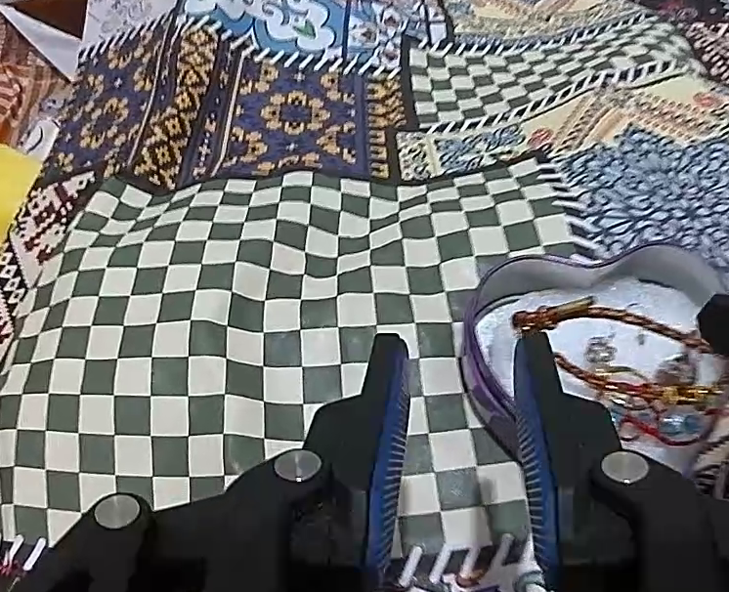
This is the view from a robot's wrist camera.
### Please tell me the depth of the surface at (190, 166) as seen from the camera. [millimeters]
317 millimeters.

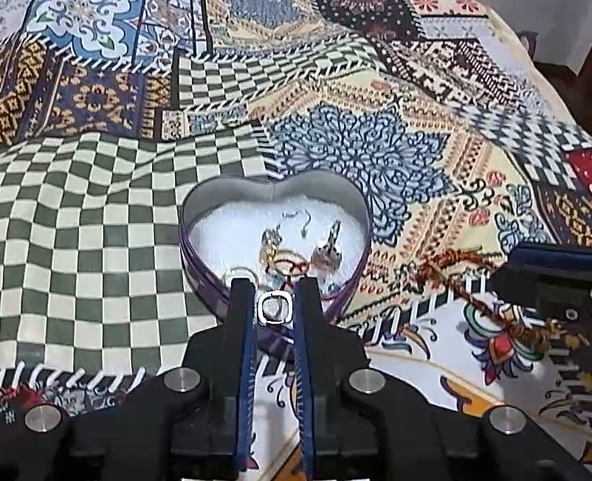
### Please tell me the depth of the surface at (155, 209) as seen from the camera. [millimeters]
259 millimeters.

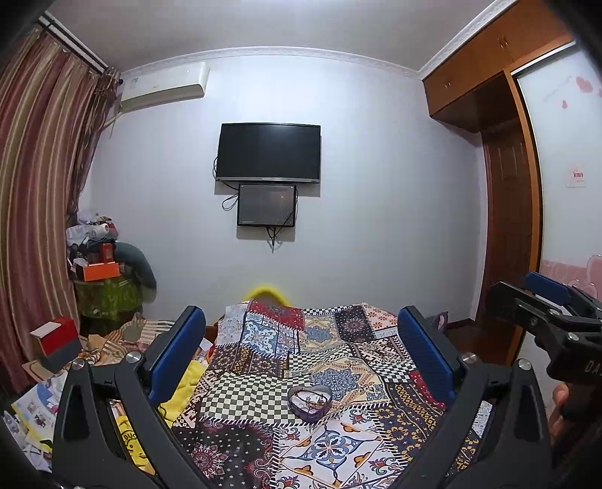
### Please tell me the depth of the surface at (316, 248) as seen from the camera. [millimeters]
1659 millimeters.

